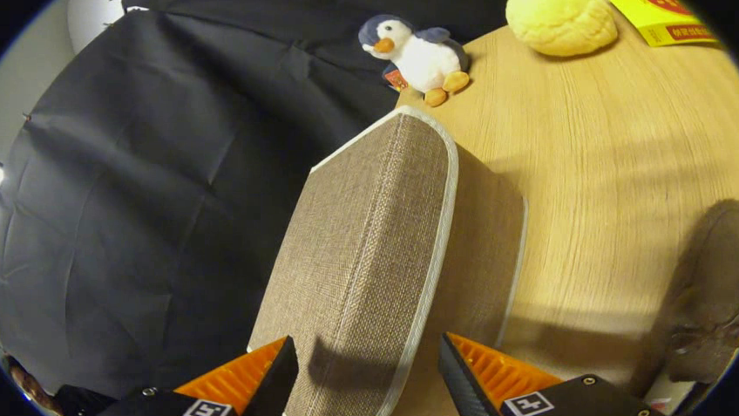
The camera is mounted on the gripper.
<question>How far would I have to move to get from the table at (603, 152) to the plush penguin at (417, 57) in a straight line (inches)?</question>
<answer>14.4 in</answer>
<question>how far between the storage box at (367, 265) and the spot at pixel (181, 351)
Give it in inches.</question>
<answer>35.5 in</answer>
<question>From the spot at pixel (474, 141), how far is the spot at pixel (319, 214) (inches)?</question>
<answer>10.8 in</answer>
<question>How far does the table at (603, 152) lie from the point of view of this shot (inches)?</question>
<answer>8.2 in</answer>
